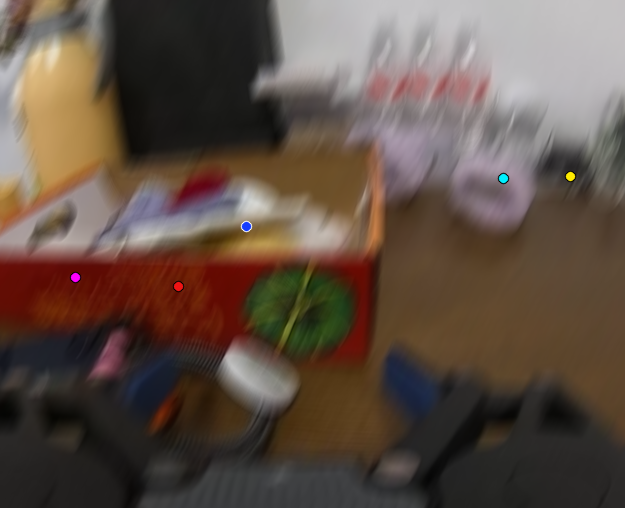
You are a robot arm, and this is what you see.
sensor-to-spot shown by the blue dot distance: 23 cm
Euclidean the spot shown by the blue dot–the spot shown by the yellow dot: 51 cm
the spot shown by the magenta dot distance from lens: 21 cm
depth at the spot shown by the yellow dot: 49 cm
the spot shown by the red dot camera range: 20 cm
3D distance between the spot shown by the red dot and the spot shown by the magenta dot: 8 cm
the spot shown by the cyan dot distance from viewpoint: 35 cm
